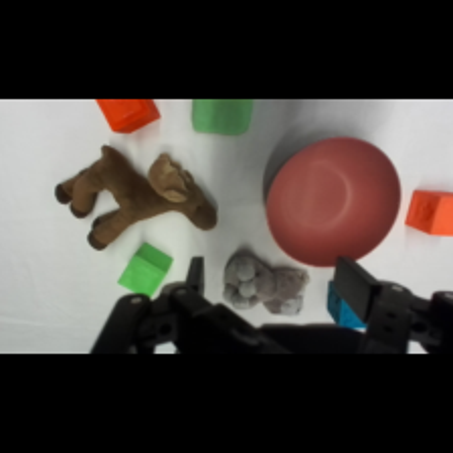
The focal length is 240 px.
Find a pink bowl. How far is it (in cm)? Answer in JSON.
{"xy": [334, 201], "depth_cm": 38.0}
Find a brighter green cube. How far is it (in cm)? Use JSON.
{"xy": [144, 267], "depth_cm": 37.2}
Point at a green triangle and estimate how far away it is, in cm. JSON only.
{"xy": [223, 116], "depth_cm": 32.0}
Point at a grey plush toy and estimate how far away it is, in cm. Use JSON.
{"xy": [263, 282], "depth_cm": 37.6}
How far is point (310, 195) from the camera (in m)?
0.377
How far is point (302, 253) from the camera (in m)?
0.364
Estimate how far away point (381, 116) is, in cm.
34.8
